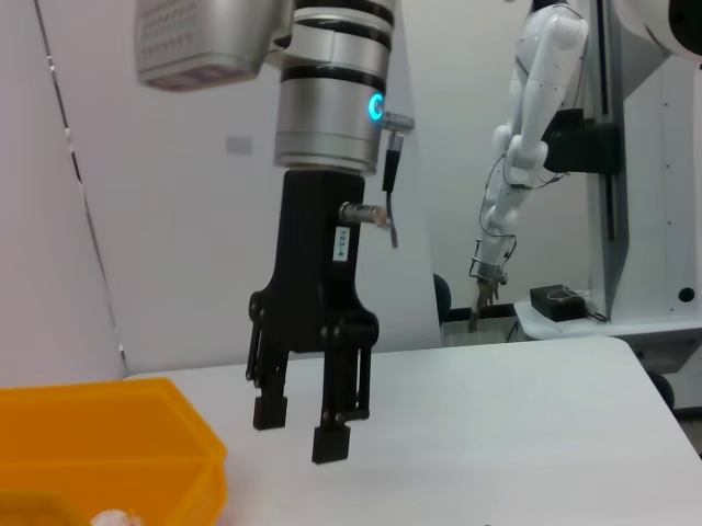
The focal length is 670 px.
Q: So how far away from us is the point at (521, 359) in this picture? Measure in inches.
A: 27.9
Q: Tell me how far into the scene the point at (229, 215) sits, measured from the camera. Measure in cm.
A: 79.2
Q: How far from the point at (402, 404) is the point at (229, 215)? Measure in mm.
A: 308
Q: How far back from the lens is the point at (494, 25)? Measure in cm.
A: 232.8
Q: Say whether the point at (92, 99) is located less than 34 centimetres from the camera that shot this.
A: No.
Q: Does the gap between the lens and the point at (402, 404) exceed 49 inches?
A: No.
